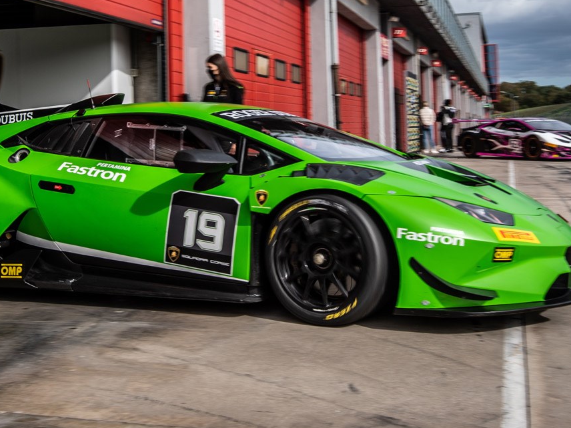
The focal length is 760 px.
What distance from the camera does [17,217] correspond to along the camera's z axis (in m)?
4.47

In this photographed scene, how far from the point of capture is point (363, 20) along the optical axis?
20.8m

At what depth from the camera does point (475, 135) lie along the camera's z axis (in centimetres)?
2196

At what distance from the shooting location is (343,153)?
441cm

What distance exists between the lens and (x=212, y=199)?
4.14 m

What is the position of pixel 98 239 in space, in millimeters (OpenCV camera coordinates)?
(-1067, 146, 4313)

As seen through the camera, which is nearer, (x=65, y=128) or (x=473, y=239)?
(x=473, y=239)

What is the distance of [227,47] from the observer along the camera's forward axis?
1113 cm

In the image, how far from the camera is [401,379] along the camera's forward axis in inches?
127

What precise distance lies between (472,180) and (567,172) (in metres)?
11.9

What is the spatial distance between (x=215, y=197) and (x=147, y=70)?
19.2 ft

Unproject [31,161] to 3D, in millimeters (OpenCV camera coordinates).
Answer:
(-1557, -319, 4583)

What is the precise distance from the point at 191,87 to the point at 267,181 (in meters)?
6.20

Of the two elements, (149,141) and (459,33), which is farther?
(459,33)

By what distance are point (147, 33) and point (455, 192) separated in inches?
257

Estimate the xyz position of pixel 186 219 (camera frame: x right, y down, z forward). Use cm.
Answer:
(-54, 3, 416)

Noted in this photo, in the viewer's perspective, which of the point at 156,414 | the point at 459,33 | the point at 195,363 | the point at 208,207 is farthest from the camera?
the point at 459,33

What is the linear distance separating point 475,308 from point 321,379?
95cm

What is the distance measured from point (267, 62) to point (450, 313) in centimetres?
1031

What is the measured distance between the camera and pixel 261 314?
4.31 m

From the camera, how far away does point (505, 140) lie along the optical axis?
2086 centimetres

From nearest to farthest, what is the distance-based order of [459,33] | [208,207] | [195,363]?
1. [195,363]
2. [208,207]
3. [459,33]

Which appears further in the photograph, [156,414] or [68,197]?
[68,197]
